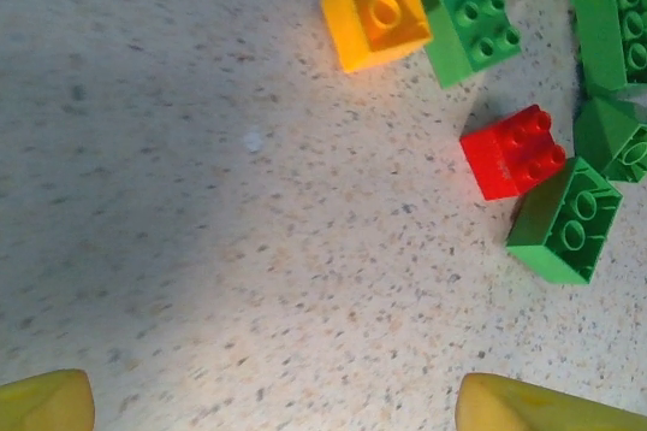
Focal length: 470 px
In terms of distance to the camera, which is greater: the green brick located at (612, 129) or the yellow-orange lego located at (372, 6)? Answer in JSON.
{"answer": "green brick"}
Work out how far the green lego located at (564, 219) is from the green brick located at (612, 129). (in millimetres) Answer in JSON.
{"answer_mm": 57}
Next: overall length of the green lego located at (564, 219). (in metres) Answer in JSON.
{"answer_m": 0.054}
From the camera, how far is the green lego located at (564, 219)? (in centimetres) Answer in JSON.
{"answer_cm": 20.3}
